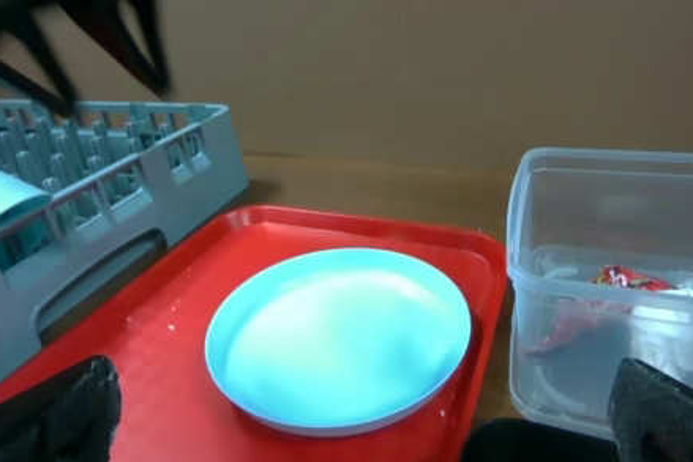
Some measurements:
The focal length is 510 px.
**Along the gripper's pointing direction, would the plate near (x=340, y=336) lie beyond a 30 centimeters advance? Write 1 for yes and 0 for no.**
0

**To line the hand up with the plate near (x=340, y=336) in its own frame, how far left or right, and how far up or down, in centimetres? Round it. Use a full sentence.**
To line the gripper up with the plate near (x=340, y=336) in its own frame, it should move 2 centimeters to the left and 18 centimeters down.

